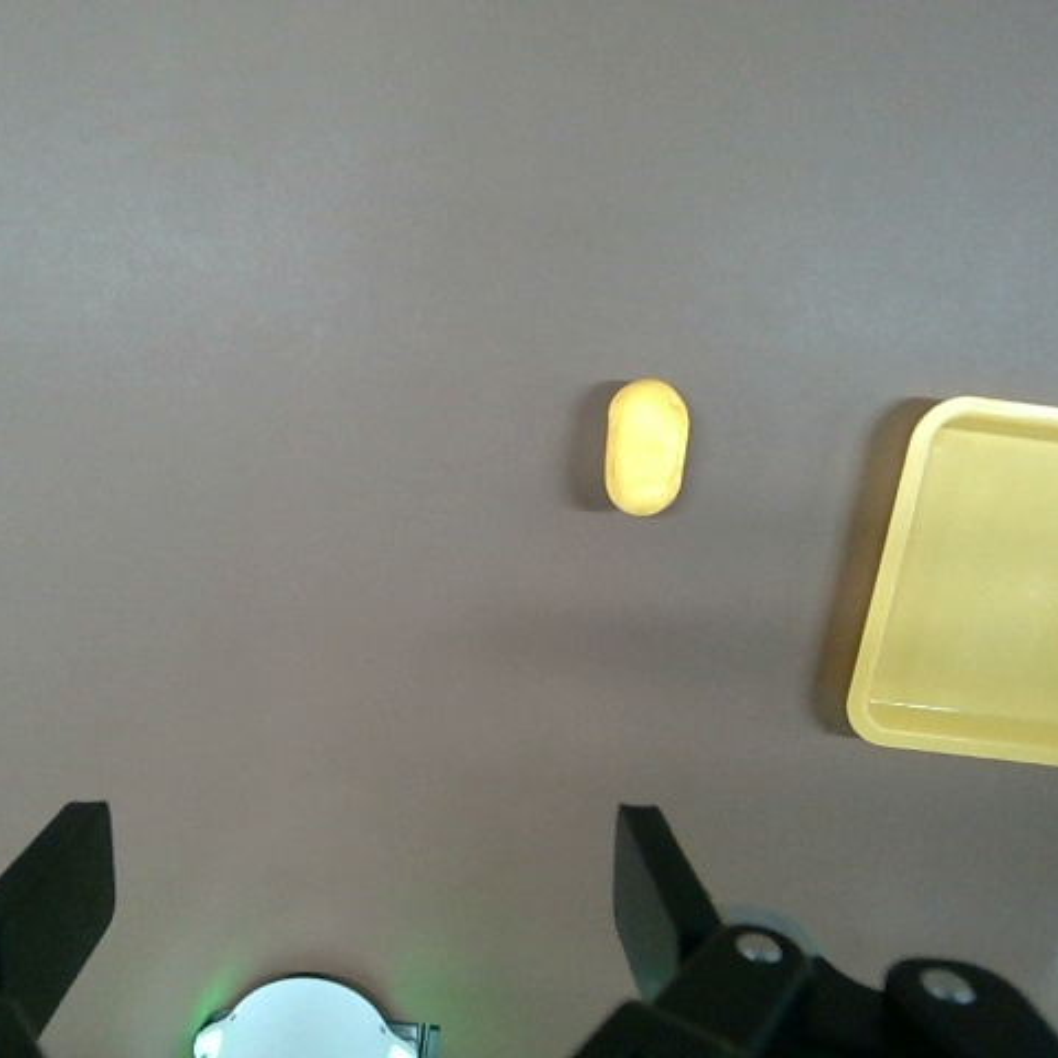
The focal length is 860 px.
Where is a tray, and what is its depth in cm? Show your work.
Pixel: (988, 655)
Endpoints: (979, 754), (1020, 404)
Apparent size = sqrt((1020 - 979)^2 + (754 - 404)^2) = 352 px
Physical size: about 25.8 cm
Depth = focal length * physical size / apparent size = 860 * 25.8 / 352 = 63.0 cm
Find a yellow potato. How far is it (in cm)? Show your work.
Pixel: (649, 424)
Endpoints: (641, 515), (652, 379)
Apparent size = sqrt((652 - 641)^2 + (515 - 379)^2) = 136 px
Physical size: about 9.0 cm
Depth = focal length * physical size / apparent size = 860 * 9.0 / 136 = 56.9 cm
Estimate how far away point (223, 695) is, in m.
0.659
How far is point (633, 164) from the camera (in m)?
0.577
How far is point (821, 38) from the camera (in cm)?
55.8
